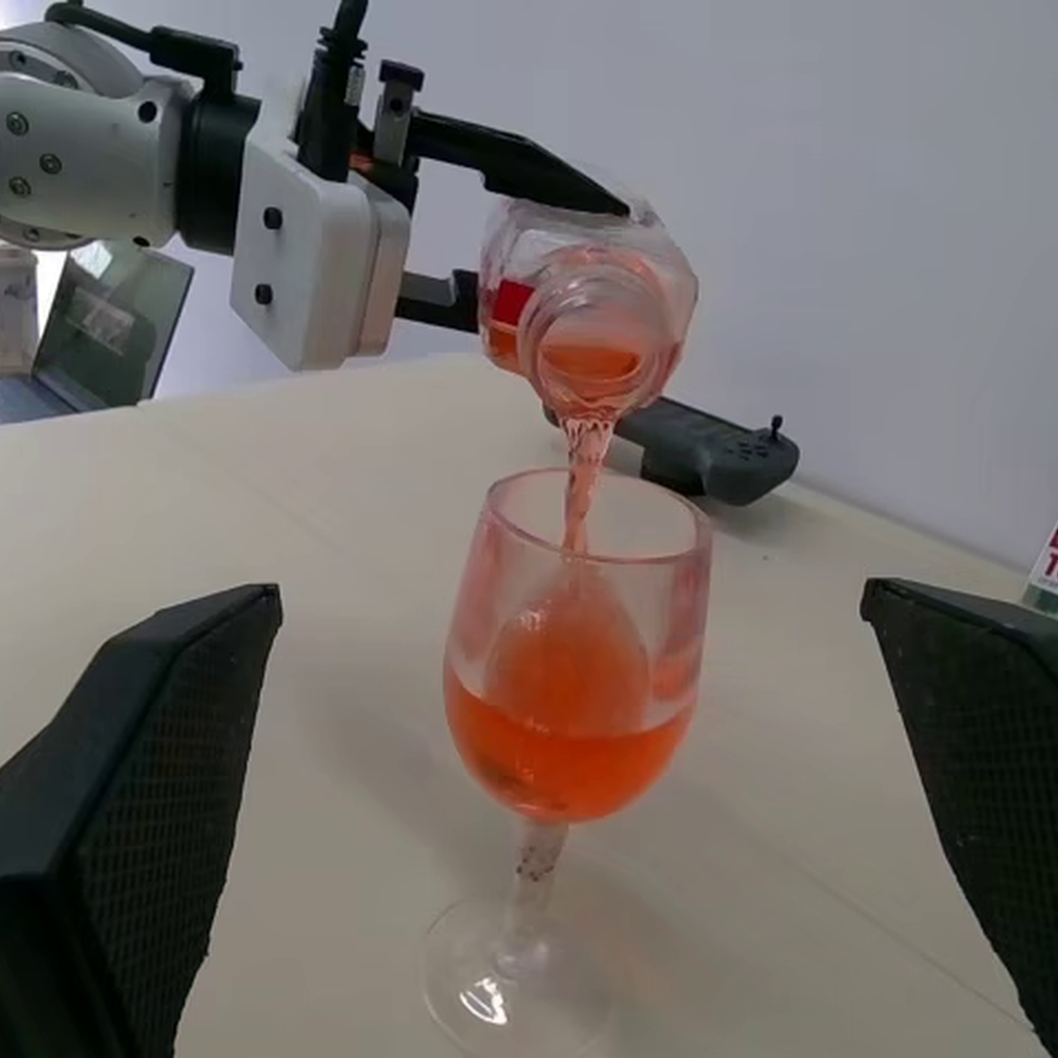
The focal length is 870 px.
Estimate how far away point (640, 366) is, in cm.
22.1
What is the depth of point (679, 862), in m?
0.322
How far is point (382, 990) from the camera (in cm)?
26.5
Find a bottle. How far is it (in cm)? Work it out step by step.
Location: (589, 296)
Edges: (479, 308), (693, 308)
Size in the image = 693 − 479 = 214 px
Physical size ≈ 5.7 cm
Depth = focal length × physical size / size in the image = 870 × 5.7 / 214 = 23.2 cm
